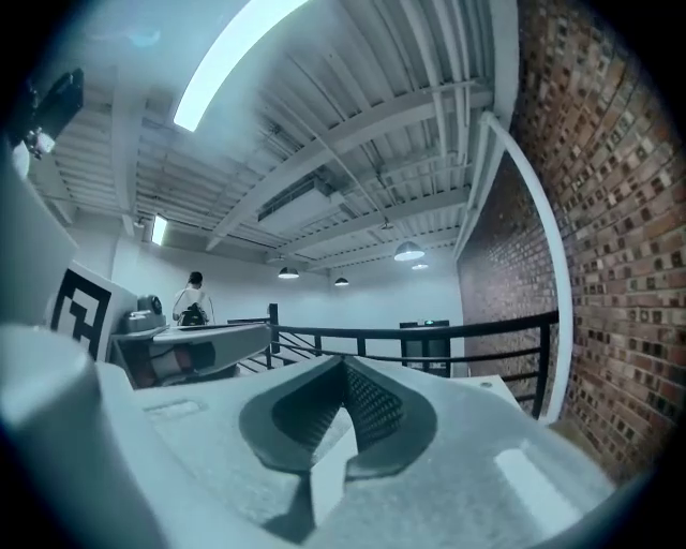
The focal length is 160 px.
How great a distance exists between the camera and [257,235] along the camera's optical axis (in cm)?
374.2

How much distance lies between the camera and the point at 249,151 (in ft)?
4.897

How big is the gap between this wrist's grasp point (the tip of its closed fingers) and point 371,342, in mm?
6911

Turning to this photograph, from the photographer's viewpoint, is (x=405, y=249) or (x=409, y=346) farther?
(x=409, y=346)

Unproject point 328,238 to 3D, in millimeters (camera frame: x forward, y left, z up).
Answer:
(3666, 384, 873)

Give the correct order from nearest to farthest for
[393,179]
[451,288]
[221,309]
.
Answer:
1. [393,179]
2. [221,309]
3. [451,288]

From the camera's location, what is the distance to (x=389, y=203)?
2896 millimetres

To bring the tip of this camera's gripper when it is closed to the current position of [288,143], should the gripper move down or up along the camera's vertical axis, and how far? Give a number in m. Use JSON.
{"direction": "up", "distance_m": 1.593}

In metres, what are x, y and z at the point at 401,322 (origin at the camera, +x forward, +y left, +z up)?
(6.176, -2.255, -1.839)

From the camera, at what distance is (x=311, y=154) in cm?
147.4

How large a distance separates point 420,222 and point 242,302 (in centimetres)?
529.4

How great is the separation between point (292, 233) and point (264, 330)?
4.102 meters

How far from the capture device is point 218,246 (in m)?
3.686

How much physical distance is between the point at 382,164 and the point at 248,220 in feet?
9.065

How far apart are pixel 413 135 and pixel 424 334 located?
6.966ft

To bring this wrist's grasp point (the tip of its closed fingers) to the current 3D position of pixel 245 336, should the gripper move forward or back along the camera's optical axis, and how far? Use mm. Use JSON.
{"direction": "forward", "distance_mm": 24}

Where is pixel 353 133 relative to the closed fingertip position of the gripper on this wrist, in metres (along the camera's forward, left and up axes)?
(1.111, -0.081, 1.382)

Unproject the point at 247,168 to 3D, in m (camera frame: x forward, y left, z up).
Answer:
(1.745, 1.316, 1.445)

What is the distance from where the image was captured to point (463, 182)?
2.207m

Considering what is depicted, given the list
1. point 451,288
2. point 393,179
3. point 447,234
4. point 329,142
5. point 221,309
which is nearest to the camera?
point 329,142

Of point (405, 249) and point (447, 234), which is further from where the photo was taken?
point (447, 234)

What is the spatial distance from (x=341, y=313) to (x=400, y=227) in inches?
180.75

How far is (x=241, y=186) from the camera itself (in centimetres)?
202.6

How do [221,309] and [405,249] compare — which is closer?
[405,249]

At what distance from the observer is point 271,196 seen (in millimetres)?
1994

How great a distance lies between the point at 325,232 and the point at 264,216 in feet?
4.985

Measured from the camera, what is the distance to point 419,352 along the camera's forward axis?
609.0 cm
